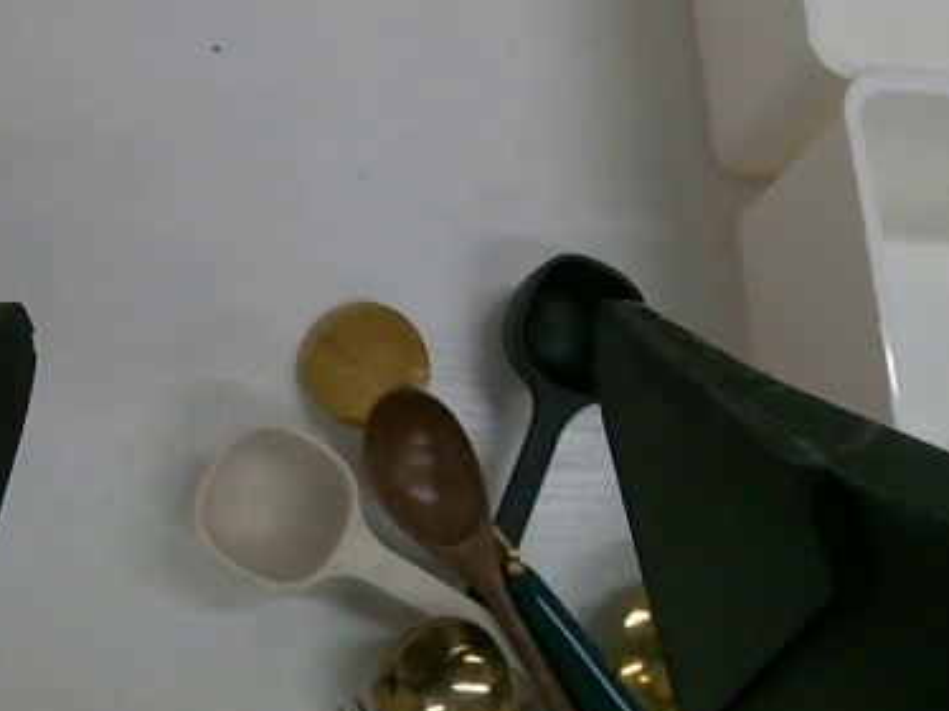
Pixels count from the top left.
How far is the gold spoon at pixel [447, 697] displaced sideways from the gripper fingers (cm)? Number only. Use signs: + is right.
3.4
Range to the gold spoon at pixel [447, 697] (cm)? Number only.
26.7
